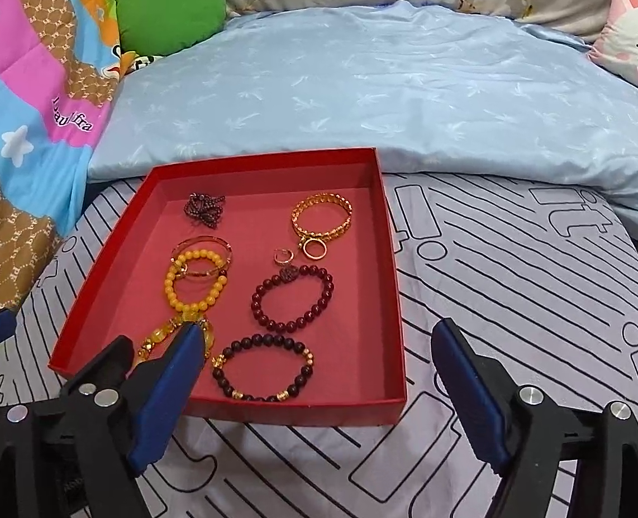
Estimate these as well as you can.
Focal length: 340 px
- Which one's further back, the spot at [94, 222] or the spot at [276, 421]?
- the spot at [94, 222]
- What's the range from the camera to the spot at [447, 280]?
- 10.5 inches
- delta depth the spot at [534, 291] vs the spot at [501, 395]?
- 6.6 inches
